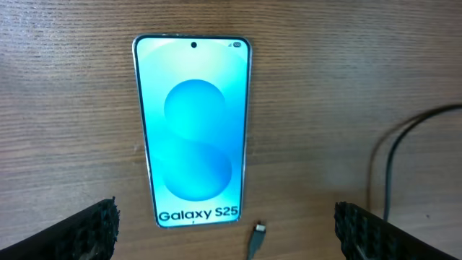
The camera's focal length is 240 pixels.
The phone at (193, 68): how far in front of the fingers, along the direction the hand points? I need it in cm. 7.7 cm
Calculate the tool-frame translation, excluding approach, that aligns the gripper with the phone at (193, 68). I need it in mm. 23 mm to the left; 43 mm up
